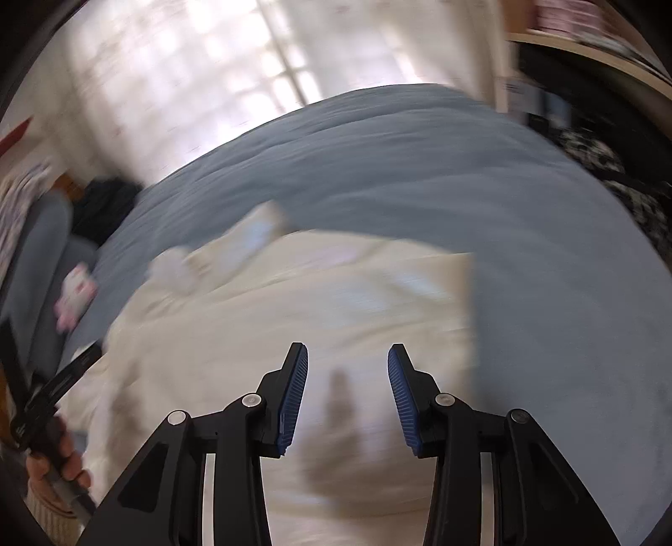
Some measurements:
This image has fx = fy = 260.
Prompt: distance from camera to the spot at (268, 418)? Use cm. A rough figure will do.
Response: Estimated at 8 cm.

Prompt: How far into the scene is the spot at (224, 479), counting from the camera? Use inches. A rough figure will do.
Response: Estimated at 2 in.

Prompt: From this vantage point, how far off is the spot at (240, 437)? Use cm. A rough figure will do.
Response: Looks like 6 cm.

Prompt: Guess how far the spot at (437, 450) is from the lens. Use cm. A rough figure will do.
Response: Roughly 7 cm from the viewpoint.

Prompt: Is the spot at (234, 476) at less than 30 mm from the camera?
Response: no

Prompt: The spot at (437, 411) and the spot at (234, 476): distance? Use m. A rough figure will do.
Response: Best guess: 0.06 m.

